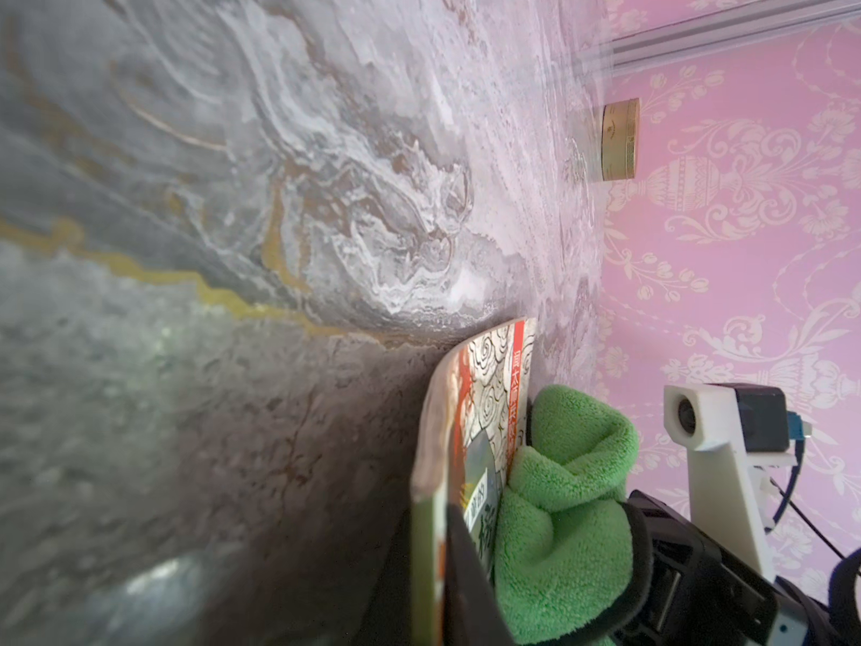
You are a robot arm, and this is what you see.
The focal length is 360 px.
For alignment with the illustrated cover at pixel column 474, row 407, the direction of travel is right.
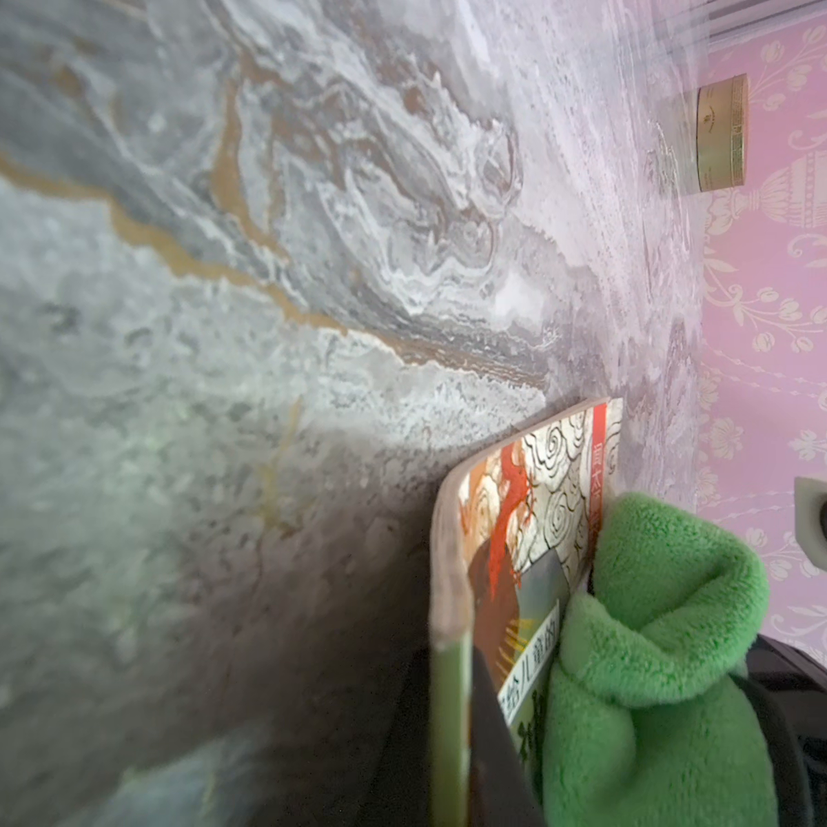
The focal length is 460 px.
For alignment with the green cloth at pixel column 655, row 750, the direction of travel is right.
